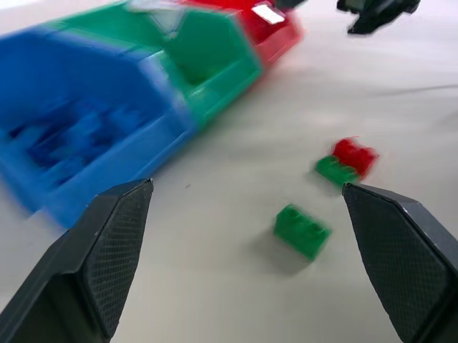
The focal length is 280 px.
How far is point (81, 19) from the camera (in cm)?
28.7
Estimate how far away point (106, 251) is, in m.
0.064
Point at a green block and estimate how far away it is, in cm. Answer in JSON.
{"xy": [298, 229], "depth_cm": 17.5}
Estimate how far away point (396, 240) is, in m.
0.070
